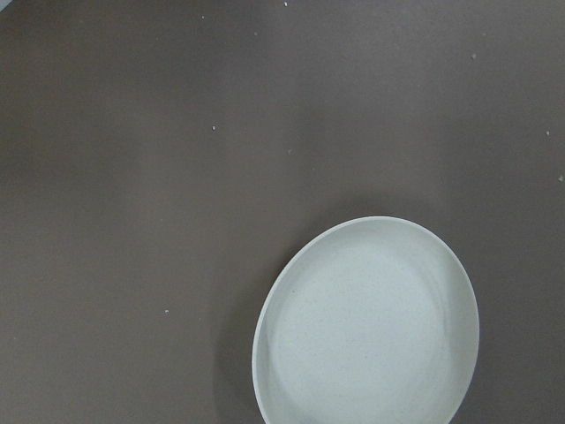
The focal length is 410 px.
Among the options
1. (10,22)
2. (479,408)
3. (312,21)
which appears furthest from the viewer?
(479,408)

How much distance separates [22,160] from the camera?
0.257m

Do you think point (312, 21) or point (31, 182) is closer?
point (31, 182)

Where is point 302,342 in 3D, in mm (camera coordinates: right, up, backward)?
(15, -100, -321)

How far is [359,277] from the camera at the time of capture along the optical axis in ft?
1.101

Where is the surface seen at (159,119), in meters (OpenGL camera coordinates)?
(-0.085, 0.065, -0.283)

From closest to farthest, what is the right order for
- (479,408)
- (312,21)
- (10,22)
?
(10,22), (312,21), (479,408)

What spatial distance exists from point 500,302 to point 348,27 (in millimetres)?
285

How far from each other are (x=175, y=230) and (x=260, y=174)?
0.075 meters

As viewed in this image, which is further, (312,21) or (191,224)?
(312,21)

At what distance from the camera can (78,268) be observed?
270 mm

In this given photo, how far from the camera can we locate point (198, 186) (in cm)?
29.3

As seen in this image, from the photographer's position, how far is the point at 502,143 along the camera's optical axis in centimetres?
38.2

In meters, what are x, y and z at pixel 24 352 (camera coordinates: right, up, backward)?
(-0.165, -0.088, -0.261)

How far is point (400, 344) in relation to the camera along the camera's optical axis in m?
0.351

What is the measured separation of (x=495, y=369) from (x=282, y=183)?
275 millimetres

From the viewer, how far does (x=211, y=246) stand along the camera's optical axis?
29.8 centimetres

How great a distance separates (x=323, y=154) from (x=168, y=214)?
12.7cm

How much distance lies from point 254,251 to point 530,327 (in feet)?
0.955

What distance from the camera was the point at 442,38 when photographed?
1.168 feet

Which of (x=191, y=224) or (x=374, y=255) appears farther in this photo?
(x=374, y=255)

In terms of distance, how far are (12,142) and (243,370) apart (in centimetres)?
22.0

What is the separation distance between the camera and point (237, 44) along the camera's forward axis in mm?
299
